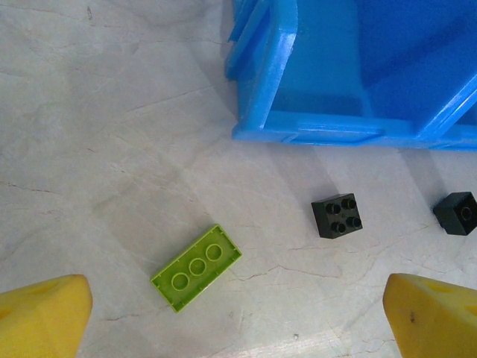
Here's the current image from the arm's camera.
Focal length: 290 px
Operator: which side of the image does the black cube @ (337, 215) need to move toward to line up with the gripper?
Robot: left
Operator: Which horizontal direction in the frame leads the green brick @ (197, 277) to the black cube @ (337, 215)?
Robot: right
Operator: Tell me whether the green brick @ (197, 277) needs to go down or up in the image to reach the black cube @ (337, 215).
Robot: up
